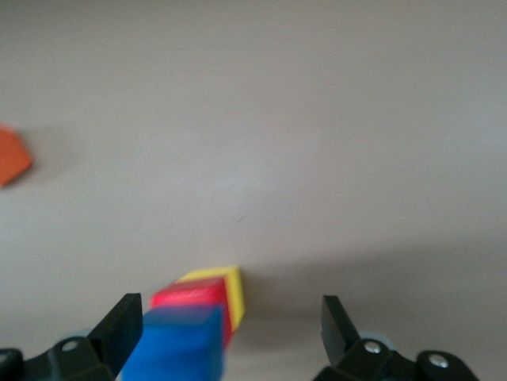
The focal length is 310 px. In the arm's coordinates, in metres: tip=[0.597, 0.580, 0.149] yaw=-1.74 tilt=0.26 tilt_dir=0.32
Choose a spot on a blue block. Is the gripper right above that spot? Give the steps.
Blue block: pixel (181, 344)
Where the gripper would land: (262, 266)
Error right in the picture: about -0.031 m
Error up in the picture: about -0.024 m
Picture right, in the arm's axes = (cos(yaw), sin(yaw)) = (cos(-1.74), sin(-1.74)) = (-0.168, -0.986)
Picture up, in the arm's axes = (-sin(yaw), cos(yaw)) = (0.986, -0.168)
Move = error right * picture right + error up * picture up = -0.031 * (-0.168, -0.986) + (-0.024) * (0.986, -0.168) = (-0.018, 0.035) m
New position = tip + move = (0.597, 0.580) + (-0.018, 0.035) = (0.579, 0.615) m
Distance to move = sqrt((-0.018)^2 + 0.035^2) = 0.039 m
Lined up (within 0.02 m)? 0.039 >= 0.02, so no
